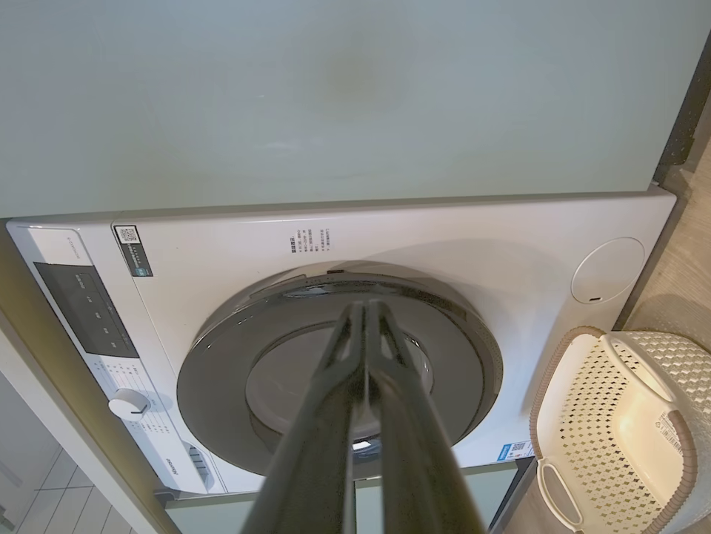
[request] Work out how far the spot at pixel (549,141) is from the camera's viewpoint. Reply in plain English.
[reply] The depth of the spot at pixel (549,141) is 14.9 in.
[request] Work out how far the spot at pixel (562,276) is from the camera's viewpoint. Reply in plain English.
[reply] The depth of the spot at pixel (562,276) is 19.0 in.
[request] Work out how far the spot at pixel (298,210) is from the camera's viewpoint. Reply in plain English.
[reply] The depth of the spot at pixel (298,210) is 15.8 in.
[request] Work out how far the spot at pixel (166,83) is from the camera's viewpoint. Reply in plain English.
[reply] The depth of the spot at pixel (166,83) is 12.4 in.
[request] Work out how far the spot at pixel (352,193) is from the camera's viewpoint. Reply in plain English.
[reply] The depth of the spot at pixel (352,193) is 15.2 in.
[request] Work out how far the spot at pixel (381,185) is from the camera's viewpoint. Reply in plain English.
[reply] The depth of the spot at pixel (381,185) is 15.2 in.
